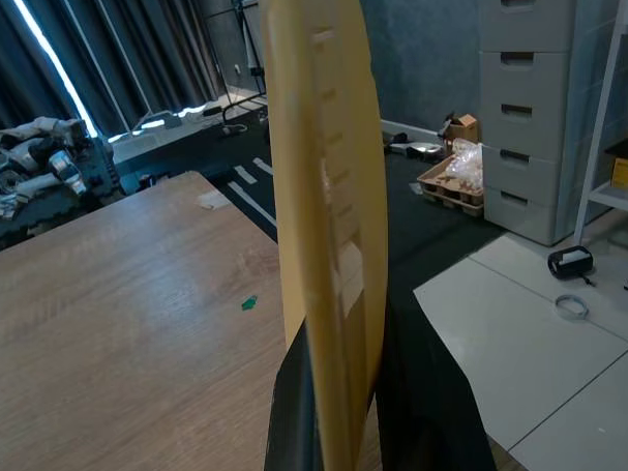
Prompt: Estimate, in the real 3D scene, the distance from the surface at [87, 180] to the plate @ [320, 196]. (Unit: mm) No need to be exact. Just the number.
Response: 1614

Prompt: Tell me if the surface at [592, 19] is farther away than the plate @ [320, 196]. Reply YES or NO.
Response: YES

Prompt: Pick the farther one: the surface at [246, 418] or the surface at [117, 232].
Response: surface at [117, 232]

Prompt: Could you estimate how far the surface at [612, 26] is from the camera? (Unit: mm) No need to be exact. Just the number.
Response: 1059

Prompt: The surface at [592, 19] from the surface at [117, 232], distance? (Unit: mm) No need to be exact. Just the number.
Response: 1159

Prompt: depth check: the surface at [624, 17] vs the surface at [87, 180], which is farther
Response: surface at [87, 180]

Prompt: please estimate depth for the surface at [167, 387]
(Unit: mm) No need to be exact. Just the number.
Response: 265

